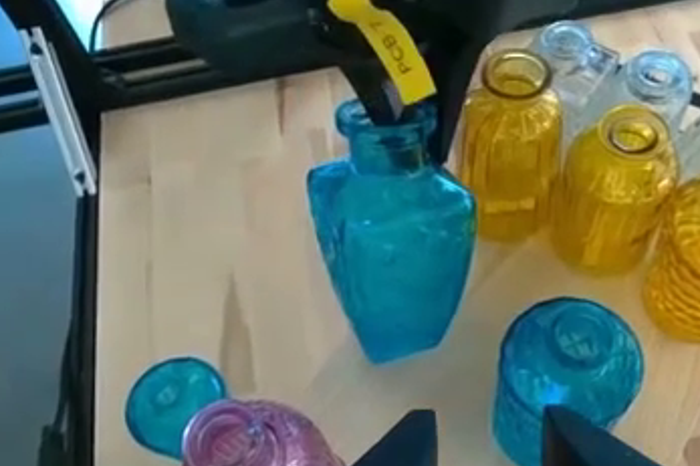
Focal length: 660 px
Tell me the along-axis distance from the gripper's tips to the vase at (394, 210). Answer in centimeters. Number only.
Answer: 19.4
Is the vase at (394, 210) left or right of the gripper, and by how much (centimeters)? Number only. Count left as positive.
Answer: 2.5
